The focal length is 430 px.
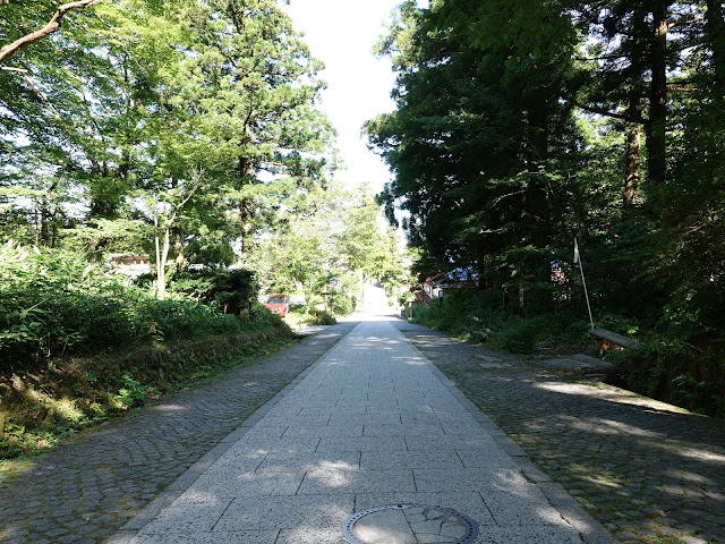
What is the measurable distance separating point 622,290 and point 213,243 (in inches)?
551

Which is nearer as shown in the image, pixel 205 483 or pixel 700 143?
pixel 205 483

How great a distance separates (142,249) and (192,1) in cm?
901

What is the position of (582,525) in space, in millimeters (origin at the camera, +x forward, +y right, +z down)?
(2736, 1392, 1600)

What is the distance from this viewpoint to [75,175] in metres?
13.7

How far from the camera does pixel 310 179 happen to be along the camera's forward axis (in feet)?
66.5

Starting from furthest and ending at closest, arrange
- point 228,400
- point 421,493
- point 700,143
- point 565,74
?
point 565,74 → point 228,400 → point 700,143 → point 421,493

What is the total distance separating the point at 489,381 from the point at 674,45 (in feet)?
34.1

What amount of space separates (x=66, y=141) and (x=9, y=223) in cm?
369

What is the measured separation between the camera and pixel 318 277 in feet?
96.3

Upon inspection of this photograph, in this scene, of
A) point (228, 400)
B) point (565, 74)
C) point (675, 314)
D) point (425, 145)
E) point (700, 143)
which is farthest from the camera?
point (425, 145)

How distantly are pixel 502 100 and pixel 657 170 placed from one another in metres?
4.67

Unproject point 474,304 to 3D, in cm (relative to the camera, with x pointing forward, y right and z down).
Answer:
(1881, 485, 140)

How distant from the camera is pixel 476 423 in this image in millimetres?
5238

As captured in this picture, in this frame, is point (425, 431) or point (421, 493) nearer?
point (421, 493)

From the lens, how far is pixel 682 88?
37.9 feet

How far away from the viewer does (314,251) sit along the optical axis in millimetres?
24594

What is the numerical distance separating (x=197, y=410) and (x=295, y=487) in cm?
319

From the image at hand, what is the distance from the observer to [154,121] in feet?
42.6

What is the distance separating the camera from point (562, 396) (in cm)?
650

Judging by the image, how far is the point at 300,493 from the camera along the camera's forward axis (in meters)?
3.29

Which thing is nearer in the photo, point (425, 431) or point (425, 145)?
point (425, 431)

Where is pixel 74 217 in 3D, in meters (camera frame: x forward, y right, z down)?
(17.00, -11.32, -2.16)
